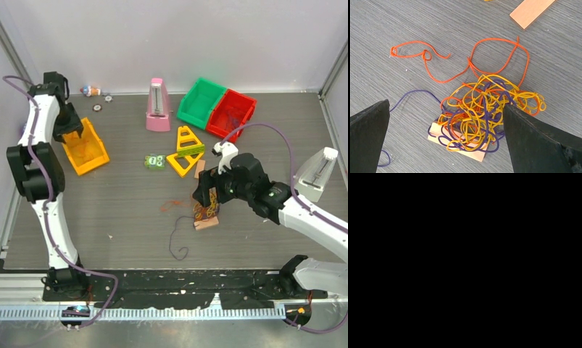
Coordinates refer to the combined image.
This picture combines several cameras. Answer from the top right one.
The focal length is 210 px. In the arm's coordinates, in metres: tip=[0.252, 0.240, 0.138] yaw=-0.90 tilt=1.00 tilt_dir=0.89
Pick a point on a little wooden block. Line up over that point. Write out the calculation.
Little wooden block: pixel (472, 154)
Going straight down, the gripper lands at: (474, 104)
Gap right in the picture: about -0.004 m
Gap up in the picture: about -0.063 m
Picture right, in the arm's axes = (cos(yaw), sin(yaw)) = (cos(-0.90), sin(-0.90)) = (0.622, -0.783)
Picture up, in the arm's axes = (-sin(yaw), cos(yaw)) = (0.783, 0.622)
Move = gap right * picture right + gap up * picture up = -0.004 * (0.622, -0.783) + (-0.063) * (0.783, 0.622) = (-0.052, -0.036) m
Goal = tip + move = (0.252, 0.240) + (-0.052, -0.036) = (0.200, 0.204) m
Distance to move = sqrt((-0.052)^2 + (-0.036)^2) = 0.063 m
Lined up before moving (within 0.02 m)? 0.063 >= 0.02, so no
